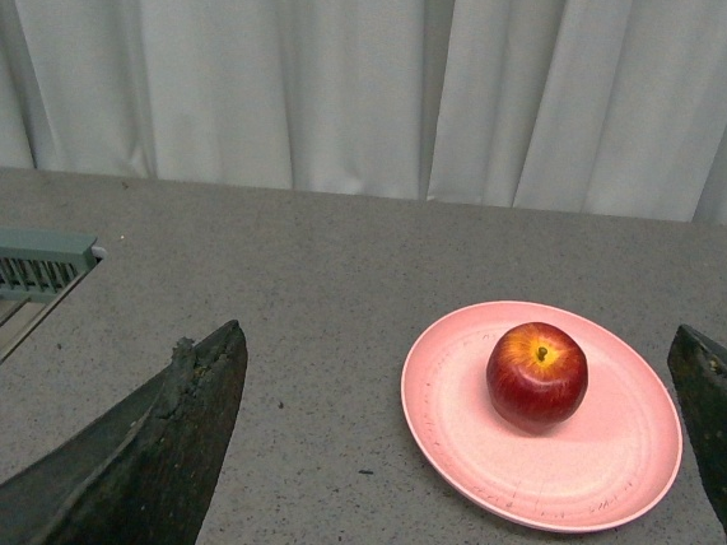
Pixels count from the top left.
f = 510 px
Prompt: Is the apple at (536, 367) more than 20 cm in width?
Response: No

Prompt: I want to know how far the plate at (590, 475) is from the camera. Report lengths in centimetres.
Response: I'd estimate 38.4 cm.

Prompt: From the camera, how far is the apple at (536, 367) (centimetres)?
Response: Roughly 38.6 cm from the viewpoint.

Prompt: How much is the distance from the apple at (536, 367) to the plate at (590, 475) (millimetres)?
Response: I'd say 92 mm.

